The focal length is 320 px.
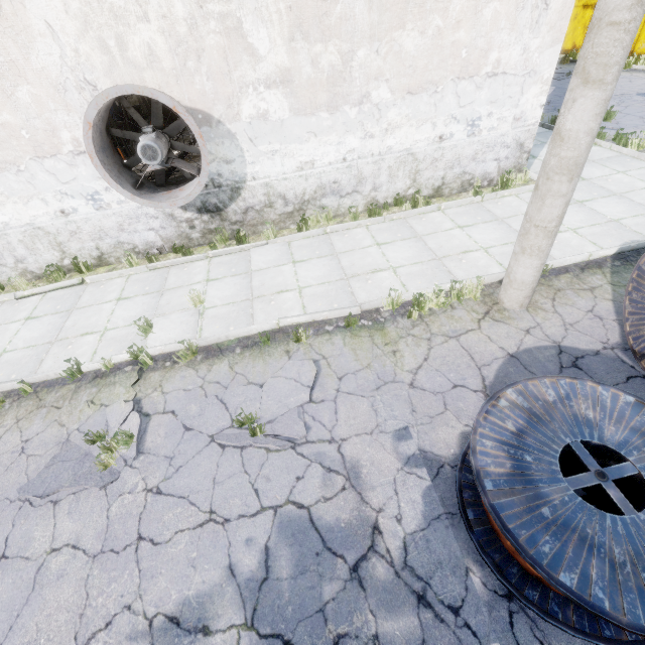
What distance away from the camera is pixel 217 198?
25.5ft

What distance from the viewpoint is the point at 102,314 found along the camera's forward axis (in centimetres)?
688

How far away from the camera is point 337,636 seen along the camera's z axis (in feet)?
9.51

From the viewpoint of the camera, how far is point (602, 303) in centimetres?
534

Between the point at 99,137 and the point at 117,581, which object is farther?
the point at 99,137

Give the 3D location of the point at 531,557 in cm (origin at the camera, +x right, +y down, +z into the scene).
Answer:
(158, 177, 243)

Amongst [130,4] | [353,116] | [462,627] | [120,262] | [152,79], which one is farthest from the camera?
[120,262]

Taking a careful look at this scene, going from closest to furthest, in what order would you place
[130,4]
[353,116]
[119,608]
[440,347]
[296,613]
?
1. [296,613]
2. [119,608]
3. [440,347]
4. [130,4]
5. [353,116]

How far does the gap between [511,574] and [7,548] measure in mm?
5506

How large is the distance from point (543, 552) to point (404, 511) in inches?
54.3

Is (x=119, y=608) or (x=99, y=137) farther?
(x=99, y=137)

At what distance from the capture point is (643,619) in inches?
84.4

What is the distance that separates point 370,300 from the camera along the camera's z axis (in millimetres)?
5902

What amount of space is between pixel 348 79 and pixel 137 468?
7.97 meters

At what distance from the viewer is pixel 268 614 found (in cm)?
306

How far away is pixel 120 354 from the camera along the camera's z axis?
5695mm

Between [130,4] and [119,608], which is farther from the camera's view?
[130,4]

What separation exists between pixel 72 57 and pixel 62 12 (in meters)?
0.60

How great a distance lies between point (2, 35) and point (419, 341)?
28.3 feet

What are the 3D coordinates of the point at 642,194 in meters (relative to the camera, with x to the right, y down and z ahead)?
(7.60, -3.05, 7.66)

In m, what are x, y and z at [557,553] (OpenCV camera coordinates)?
(1.78, 1.75, 2.44)

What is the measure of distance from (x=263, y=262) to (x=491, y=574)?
6.58 meters

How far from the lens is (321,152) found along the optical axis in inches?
297
